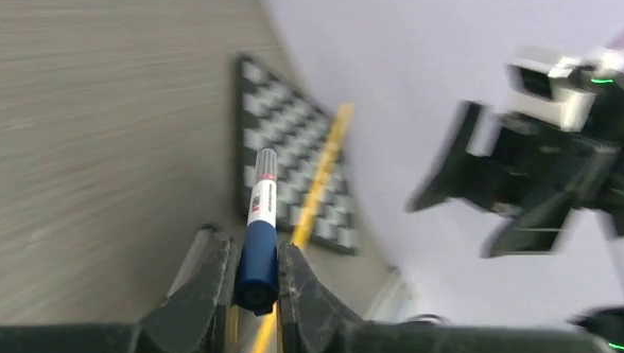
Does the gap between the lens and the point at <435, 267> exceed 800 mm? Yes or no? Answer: yes
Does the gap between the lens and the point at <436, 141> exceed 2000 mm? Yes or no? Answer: no
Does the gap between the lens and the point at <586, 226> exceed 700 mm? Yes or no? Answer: yes
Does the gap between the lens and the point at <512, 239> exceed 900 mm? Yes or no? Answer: no
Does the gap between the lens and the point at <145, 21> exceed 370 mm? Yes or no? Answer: yes
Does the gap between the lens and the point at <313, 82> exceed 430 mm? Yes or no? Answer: yes
